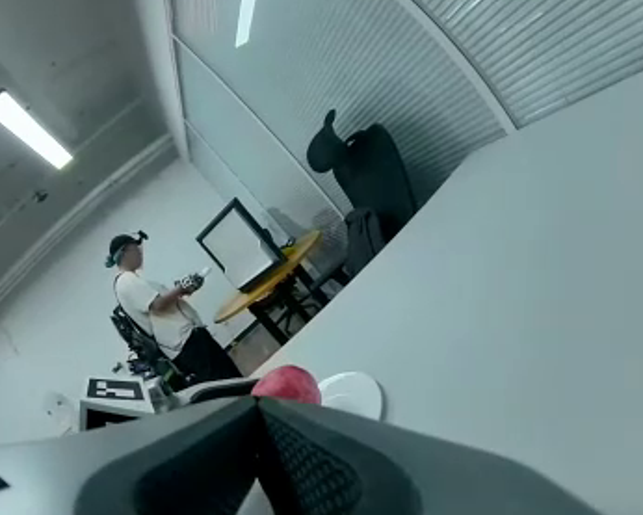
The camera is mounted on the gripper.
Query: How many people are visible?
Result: There is one person visible.
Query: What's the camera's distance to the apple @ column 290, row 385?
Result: around 0.26 metres
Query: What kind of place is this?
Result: An indoor office or lab room
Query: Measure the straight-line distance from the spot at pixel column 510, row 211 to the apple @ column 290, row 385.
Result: around 0.43 metres
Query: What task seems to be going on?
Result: The gripper seems to be picking up a round red object, perhaps an apple, beside a white plate.
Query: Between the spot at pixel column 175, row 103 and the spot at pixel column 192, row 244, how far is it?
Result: around 1.98 metres
